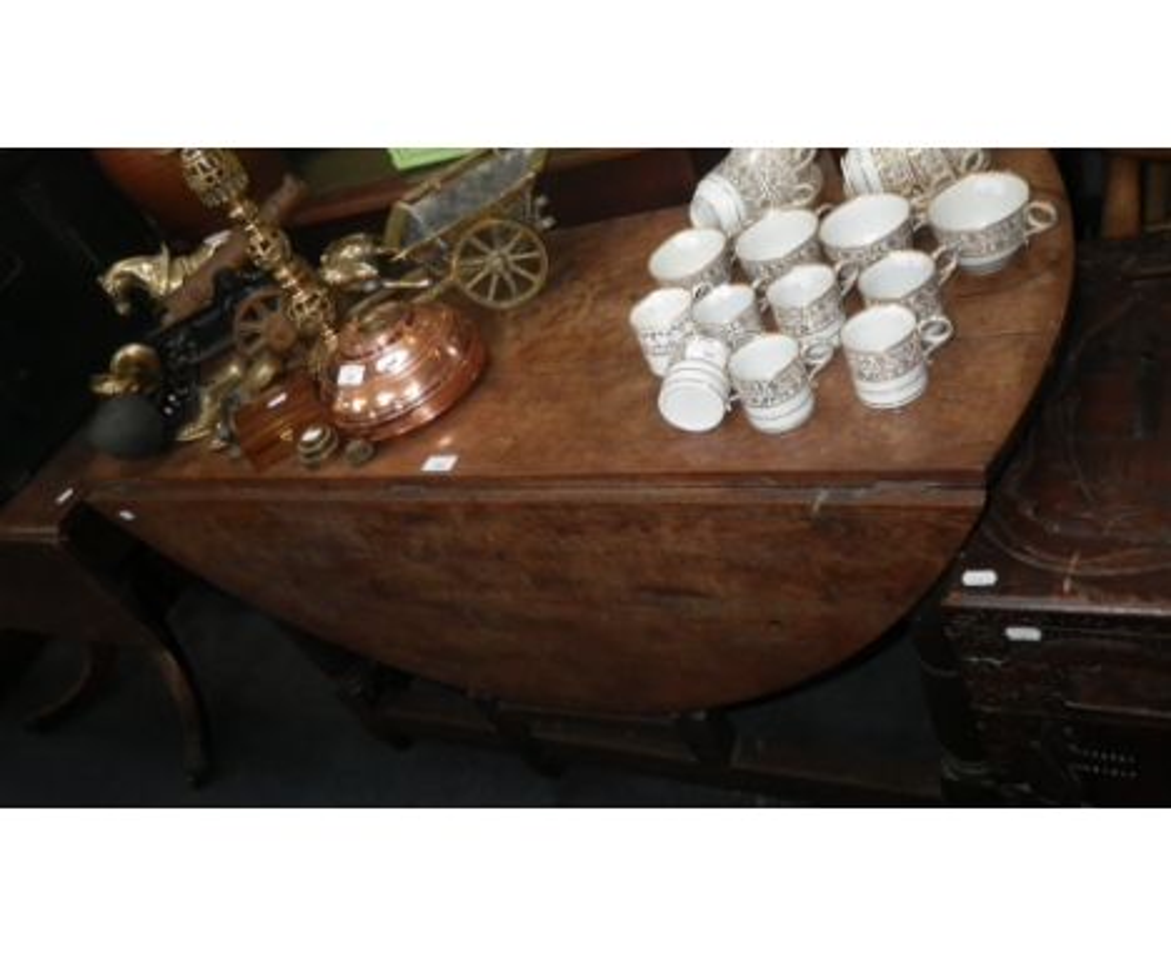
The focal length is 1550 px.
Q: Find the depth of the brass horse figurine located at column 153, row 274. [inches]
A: 70 inches
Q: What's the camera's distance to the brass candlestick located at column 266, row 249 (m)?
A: 1.64 meters
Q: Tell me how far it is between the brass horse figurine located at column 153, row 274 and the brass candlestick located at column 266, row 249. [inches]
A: 8 inches
